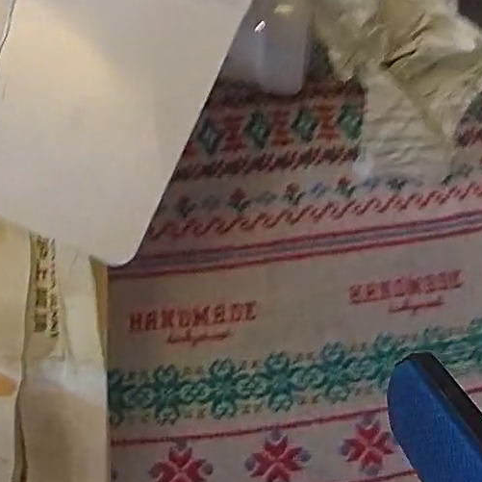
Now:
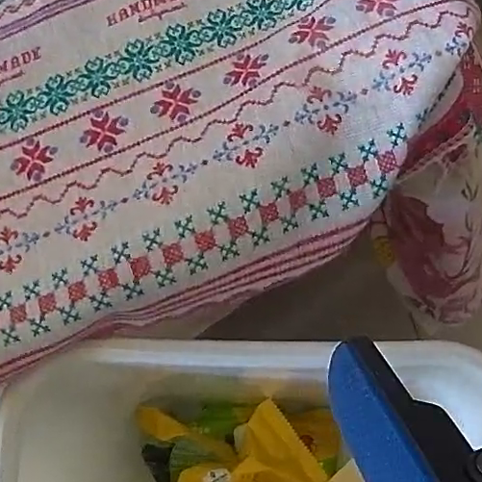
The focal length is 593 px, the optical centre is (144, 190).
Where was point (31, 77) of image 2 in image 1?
[451, 312]
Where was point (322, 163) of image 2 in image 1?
out of view
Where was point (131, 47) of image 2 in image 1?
out of view
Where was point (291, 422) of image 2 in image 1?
out of view
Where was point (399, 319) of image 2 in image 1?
out of view
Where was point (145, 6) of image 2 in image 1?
out of view
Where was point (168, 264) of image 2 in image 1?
out of view
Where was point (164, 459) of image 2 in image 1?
out of view
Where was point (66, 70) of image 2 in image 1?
out of view
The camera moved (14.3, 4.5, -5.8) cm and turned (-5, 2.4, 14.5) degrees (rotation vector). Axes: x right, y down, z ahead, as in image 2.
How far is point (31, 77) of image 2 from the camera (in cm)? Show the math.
In image 1: (451, 312)
Lens distortion: too large to triangulate
Estimated depth ≈ 23.4 cm
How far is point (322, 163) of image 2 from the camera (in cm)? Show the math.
In image 1: out of view, so can't triangulate
Estimated depth ≈ 19.0 cm
